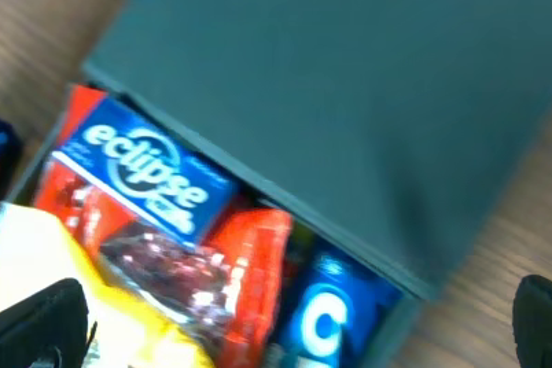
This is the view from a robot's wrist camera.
Operator: The blue mint pack at (120, 151) right of the gripper? Yes or no?
Robot: no
Operator: So how far away from us is the blue mint pack at (120, 151) in this picture? Use m. Use a full sentence.
Robot: The image puts the blue mint pack at (120, 151) at a depth of 0.204 meters.
Operator: Estimate depth: the yellow packet at (147, 363). Use m. Use a full sentence.
Robot: The depth at the yellow packet at (147, 363) is 0.198 meters.
